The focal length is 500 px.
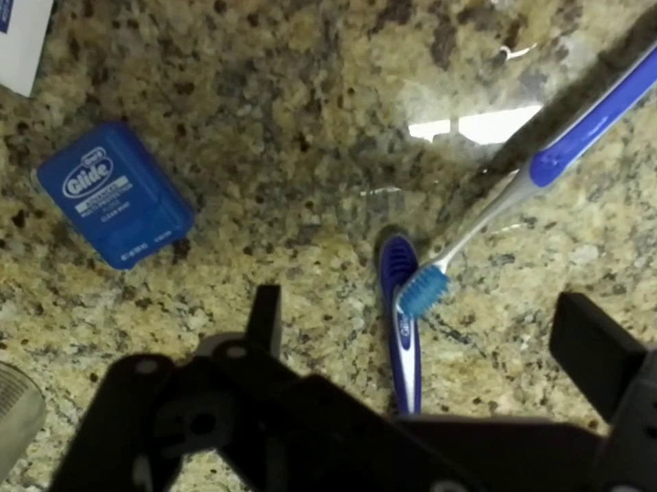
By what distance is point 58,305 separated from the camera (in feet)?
0.753

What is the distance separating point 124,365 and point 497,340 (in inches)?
6.91

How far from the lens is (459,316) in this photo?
0.227 m

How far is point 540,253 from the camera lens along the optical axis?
0.704ft

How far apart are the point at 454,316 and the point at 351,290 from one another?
0.048 meters

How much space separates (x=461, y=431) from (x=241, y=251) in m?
0.144

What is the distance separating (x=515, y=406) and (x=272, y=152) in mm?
169

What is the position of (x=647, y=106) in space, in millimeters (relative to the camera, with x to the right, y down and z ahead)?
(121, -53, 191)

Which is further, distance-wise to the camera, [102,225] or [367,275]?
[367,275]

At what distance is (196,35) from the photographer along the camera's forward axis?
184mm

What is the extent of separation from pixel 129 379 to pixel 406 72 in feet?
0.474

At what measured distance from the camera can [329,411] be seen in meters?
0.088

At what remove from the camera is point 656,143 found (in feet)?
0.644

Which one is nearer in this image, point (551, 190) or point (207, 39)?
point (207, 39)

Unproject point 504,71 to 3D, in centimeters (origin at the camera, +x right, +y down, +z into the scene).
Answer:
(6.6, -6.5, 18.7)

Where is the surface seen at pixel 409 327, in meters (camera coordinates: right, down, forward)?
(0.034, 0.034, 0.210)

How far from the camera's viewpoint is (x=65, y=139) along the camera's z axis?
19.9 centimetres

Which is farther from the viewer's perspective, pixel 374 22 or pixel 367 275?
pixel 367 275

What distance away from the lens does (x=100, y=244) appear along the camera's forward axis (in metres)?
0.200

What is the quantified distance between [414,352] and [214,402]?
0.393 ft

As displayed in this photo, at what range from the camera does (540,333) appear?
230 millimetres
